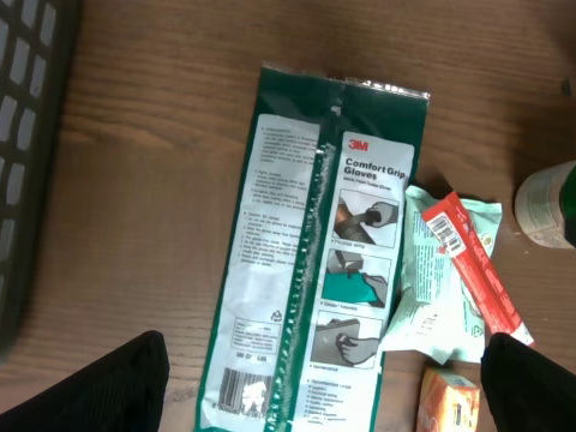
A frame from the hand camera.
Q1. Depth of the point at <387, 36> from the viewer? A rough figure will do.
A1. The distance between the lens and the point at <387, 36> is 13 in.

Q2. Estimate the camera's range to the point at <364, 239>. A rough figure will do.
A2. Along the camera's viewing axis, the point at <364, 239> is 12 in out.

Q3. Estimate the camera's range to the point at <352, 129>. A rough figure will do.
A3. The distance between the lens and the point at <352, 129> is 12 in.

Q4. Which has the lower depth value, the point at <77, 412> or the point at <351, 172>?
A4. Between the point at <77, 412> and the point at <351, 172>, the one closer to the camera is the point at <77, 412>.

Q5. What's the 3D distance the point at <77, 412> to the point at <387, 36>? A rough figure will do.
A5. The distance from the point at <77, 412> to the point at <387, 36> is 13 in.

